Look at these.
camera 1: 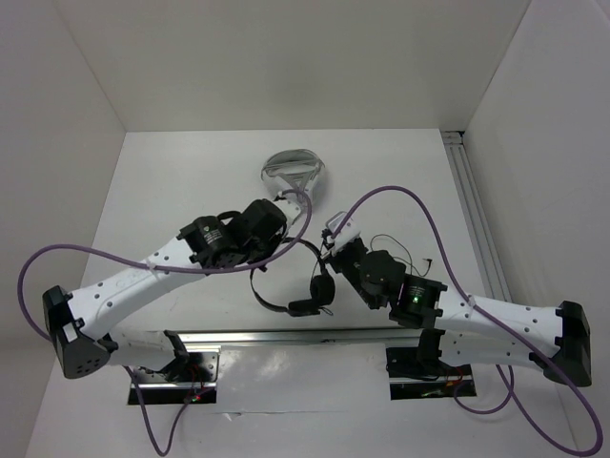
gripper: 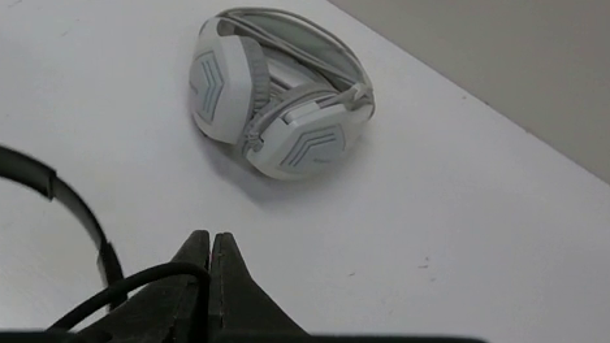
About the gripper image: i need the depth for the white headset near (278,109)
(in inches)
16.6 in

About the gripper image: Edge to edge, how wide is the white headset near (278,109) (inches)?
7.0 in

